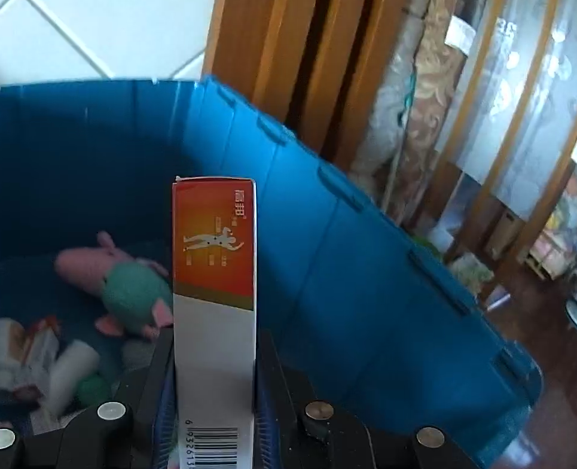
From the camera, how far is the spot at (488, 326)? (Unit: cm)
20.5cm.
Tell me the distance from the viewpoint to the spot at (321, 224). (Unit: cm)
32.5cm.
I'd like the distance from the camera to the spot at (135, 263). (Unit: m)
0.459m.
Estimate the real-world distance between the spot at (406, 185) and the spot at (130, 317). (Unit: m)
1.023m.
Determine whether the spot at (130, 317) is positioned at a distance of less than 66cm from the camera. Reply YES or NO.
YES.
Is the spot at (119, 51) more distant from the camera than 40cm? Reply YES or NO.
YES.
